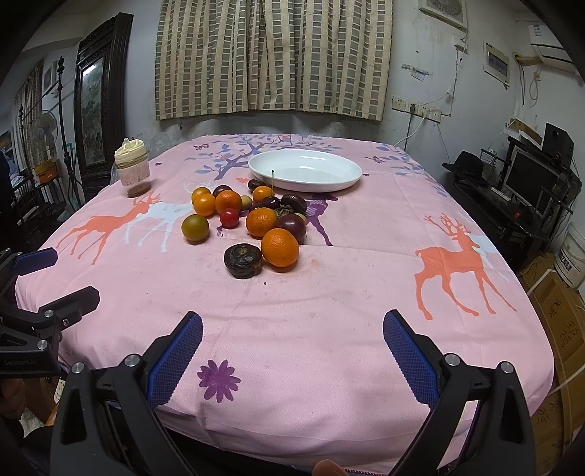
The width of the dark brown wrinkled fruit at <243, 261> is 44 millimetres.
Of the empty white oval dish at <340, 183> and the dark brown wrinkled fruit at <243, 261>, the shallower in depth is the dark brown wrinkled fruit.
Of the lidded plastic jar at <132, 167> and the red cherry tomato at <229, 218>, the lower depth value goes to the red cherry tomato.
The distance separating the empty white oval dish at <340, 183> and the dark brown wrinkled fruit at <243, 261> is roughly 250 millimetres.
